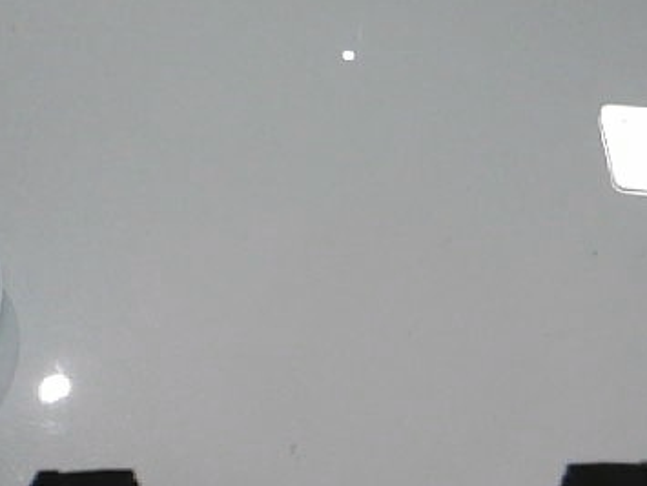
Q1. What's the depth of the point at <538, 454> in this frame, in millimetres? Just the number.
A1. 494

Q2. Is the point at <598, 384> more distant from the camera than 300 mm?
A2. yes

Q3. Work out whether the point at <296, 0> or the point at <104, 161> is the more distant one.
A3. point at <296, 0>

